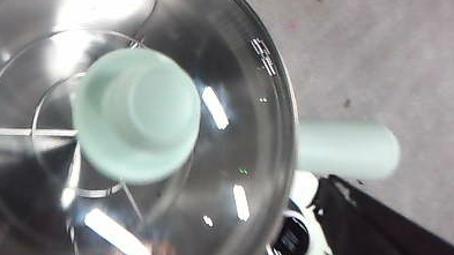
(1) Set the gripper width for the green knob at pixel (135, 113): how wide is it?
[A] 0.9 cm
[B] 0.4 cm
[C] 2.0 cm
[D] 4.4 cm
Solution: D
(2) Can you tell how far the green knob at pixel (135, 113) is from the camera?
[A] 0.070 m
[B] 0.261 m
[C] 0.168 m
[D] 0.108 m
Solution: C
